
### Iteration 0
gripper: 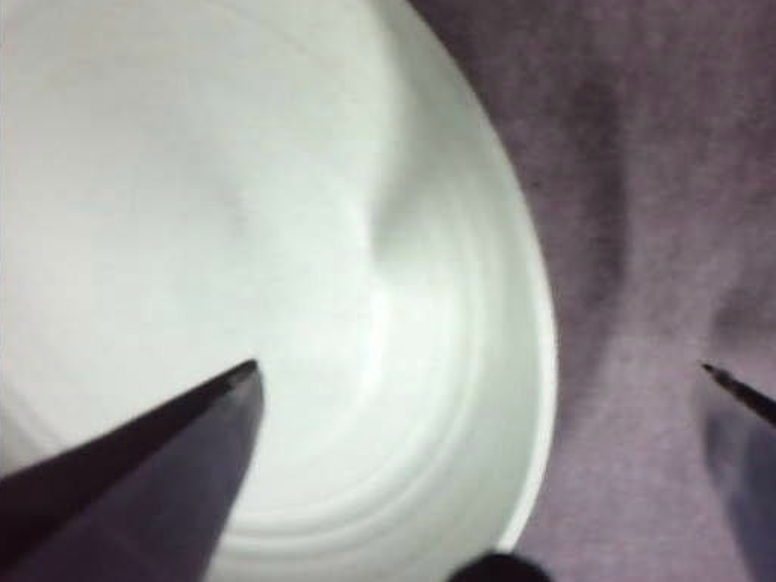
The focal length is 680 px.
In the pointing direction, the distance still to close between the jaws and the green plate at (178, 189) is two inches.
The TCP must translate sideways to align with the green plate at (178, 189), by three inches left.
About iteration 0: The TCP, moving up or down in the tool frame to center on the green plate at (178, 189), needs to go one inch up.

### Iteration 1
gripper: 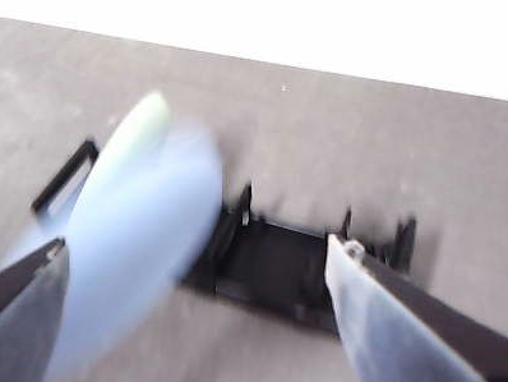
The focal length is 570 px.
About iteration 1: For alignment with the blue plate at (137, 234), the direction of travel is left.
